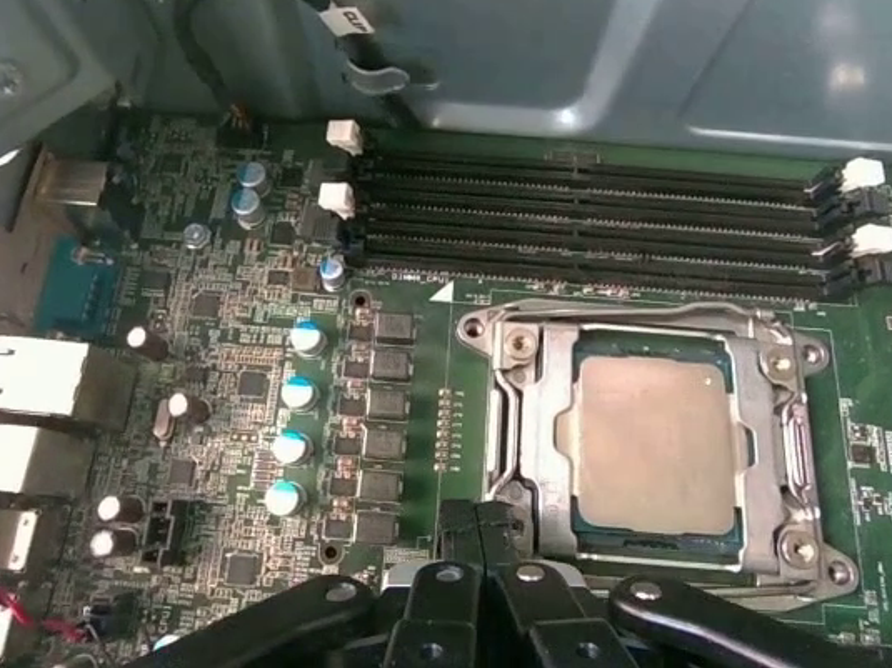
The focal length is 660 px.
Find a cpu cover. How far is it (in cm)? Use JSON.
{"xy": [771, 453], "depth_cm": 16.7}
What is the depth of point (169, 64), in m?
0.18
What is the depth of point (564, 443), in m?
0.17
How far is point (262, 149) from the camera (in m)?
0.20
